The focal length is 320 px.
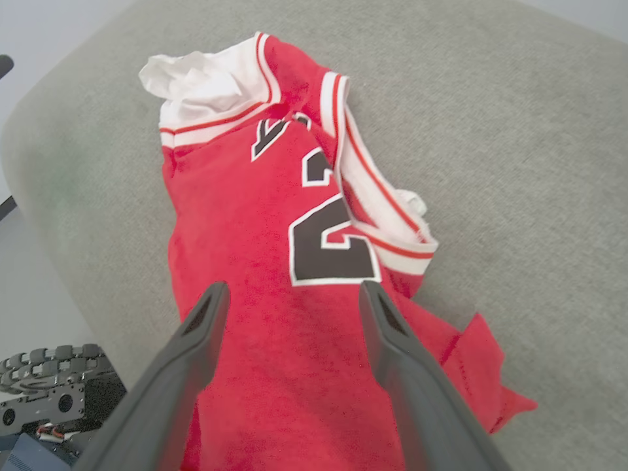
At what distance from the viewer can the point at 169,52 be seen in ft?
1.207

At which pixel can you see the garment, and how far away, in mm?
(261,262), 177 mm

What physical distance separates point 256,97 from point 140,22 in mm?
299

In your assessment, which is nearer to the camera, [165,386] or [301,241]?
[165,386]

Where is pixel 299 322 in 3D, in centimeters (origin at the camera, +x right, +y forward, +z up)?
(-0.7, 16.3, -4.5)

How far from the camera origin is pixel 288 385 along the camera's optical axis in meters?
0.158

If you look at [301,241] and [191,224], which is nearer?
[301,241]

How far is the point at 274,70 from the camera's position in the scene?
0.871 feet

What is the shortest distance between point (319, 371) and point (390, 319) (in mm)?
78

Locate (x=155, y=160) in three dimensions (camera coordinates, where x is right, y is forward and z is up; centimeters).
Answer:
(-15.0, 30.1, 7.1)

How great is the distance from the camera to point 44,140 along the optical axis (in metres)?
0.369

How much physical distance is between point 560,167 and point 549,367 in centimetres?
13.3

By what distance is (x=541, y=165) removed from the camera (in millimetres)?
231

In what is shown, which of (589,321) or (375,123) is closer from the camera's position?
(589,321)

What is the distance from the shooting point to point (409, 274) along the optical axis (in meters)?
0.180

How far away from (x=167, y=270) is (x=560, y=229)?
0.279m

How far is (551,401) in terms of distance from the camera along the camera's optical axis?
17.1 centimetres

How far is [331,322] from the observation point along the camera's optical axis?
159 mm
